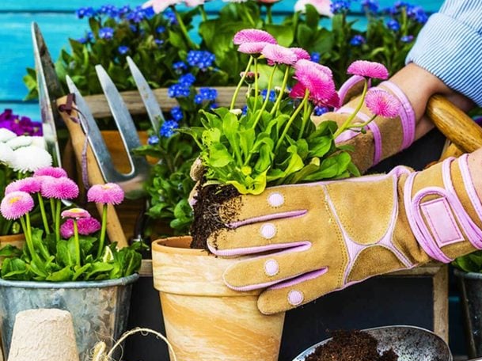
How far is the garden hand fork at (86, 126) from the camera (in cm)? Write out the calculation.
Opposite edges: (33, 23), (122, 246)
Real size: about 24.4 cm
Size in the image = sqrt((122 - 33)^2 + (246 - 23)^2) = 240 px
Focal length: about 1500 px
Distance from the camera = focal length * real size / size in the image = 1500 * 24.4 / 240 = 152.5 cm
